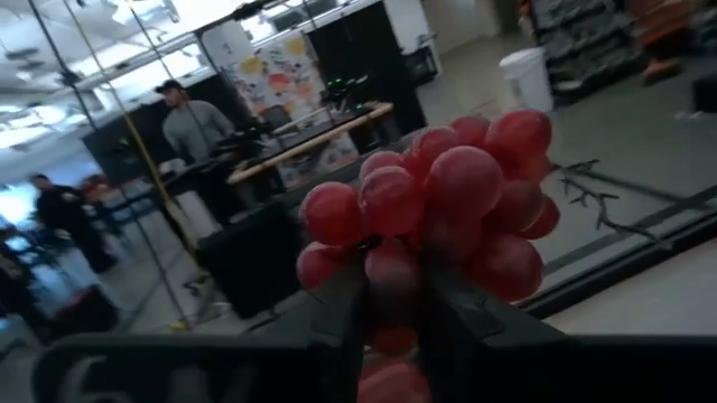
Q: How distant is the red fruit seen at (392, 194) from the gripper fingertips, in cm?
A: about 2.6 centimeters
